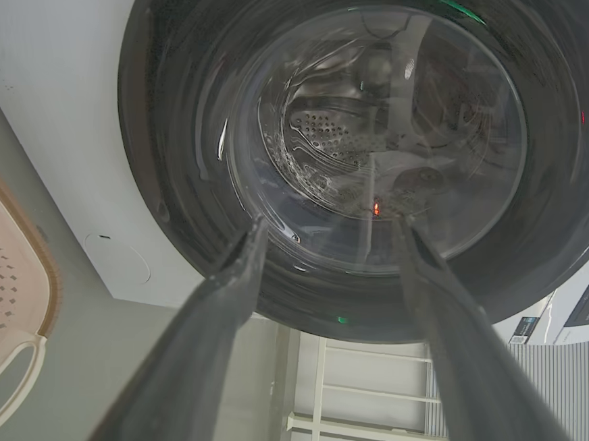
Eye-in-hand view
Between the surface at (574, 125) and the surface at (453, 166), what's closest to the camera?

the surface at (574, 125)

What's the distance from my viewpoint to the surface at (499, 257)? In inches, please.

13.4 in

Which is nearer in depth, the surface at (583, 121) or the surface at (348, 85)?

the surface at (583, 121)

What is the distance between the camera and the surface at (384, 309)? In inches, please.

16.5 in

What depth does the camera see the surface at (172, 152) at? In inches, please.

14.4 in

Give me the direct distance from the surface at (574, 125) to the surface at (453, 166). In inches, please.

4.9 in

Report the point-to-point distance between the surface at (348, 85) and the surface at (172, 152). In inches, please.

7.9 in

